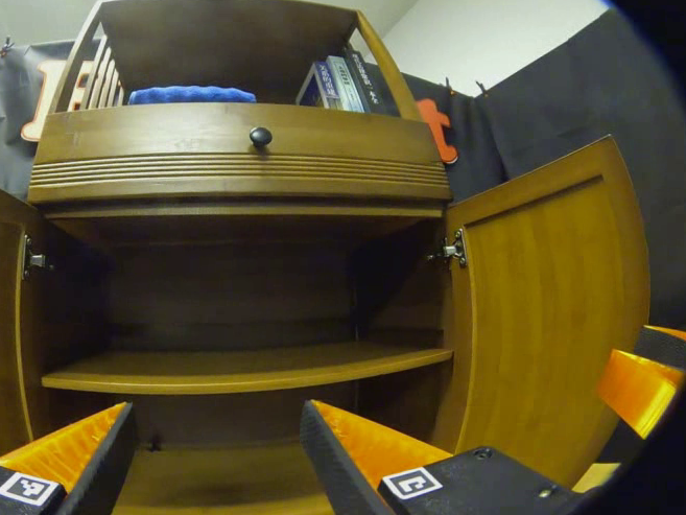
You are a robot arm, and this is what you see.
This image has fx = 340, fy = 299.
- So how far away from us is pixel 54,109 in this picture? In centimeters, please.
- Measured from the camera, pixel 54,109 is 27.2 centimeters away.
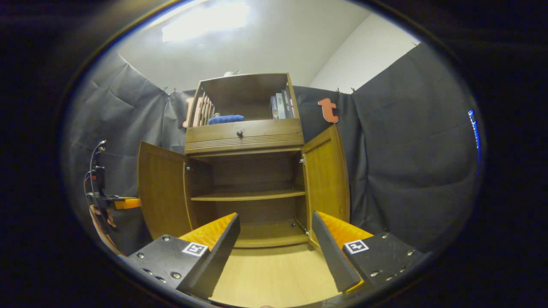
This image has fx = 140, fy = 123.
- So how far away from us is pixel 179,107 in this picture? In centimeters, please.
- Measured from the camera, pixel 179,107 is 85.7 centimeters away.
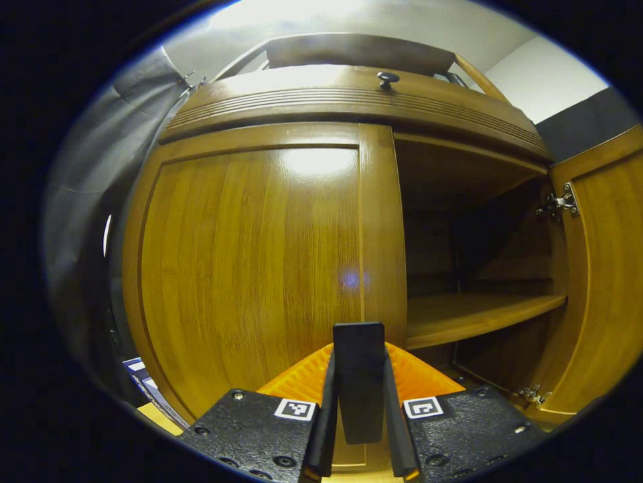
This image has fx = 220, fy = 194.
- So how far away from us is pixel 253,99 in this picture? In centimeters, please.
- Measured from the camera, pixel 253,99 is 17.9 centimeters away.
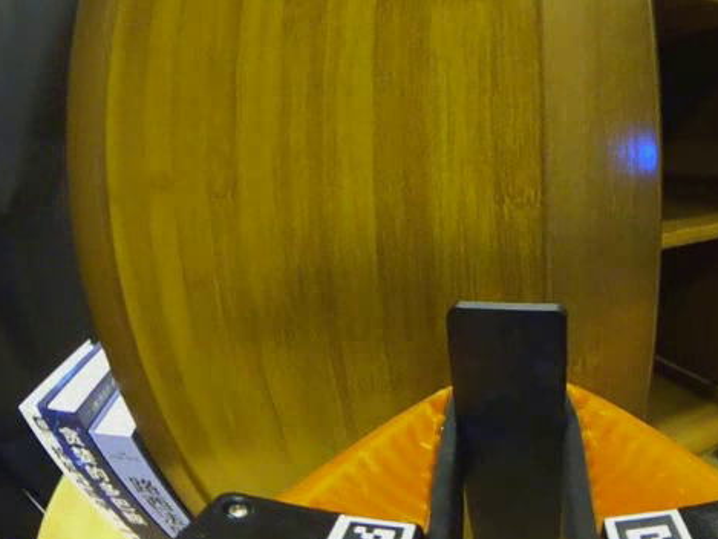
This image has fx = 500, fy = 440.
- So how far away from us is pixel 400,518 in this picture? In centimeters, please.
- Measured from the camera, pixel 400,518 is 8.7 centimeters away.
